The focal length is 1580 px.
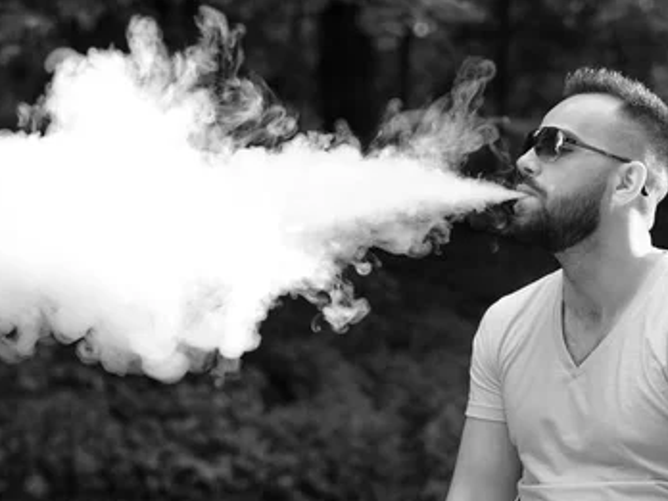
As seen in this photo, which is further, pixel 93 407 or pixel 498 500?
pixel 93 407

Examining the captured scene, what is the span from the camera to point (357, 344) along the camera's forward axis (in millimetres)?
11647

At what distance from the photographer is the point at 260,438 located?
35.0 feet

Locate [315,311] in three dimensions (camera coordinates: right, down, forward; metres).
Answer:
(-0.13, 0.45, 11.61)

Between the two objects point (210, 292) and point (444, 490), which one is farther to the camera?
point (444, 490)

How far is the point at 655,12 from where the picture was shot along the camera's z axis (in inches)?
442

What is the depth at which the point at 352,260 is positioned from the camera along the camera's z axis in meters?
3.86

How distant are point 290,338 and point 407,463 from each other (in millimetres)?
1300

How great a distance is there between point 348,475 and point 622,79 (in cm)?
757

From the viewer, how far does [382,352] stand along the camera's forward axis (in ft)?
37.6

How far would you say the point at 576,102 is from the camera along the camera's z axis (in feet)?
10.5

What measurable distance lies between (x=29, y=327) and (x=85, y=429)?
6895 mm

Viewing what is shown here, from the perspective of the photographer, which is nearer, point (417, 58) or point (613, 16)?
point (613, 16)

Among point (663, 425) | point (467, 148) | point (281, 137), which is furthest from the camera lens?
point (281, 137)

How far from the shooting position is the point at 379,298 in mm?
11679

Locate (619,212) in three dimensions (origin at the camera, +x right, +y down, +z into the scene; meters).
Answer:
(0.57, -0.08, 3.16)

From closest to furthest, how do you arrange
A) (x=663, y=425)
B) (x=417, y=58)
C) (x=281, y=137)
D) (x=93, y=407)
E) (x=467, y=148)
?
(x=663, y=425)
(x=467, y=148)
(x=281, y=137)
(x=93, y=407)
(x=417, y=58)

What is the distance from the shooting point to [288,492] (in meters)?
10.6

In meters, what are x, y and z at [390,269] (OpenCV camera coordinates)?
(0.43, 0.14, 11.93)

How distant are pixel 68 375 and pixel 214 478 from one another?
128cm

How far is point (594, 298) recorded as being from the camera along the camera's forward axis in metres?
3.16

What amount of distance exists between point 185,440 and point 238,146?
6.77 meters

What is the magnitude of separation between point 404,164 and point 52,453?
22.9 ft
